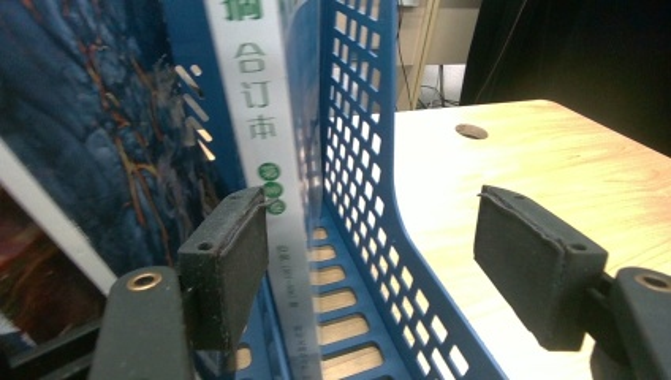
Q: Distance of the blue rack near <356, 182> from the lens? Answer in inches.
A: 10.1 inches
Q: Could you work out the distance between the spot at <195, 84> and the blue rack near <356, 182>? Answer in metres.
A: 0.145 metres
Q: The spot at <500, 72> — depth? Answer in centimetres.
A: 143.7 centimetres
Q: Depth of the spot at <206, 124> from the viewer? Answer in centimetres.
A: 28.3 centimetres
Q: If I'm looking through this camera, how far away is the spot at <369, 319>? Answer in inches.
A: 9.6 inches
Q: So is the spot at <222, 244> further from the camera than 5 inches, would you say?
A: Nope
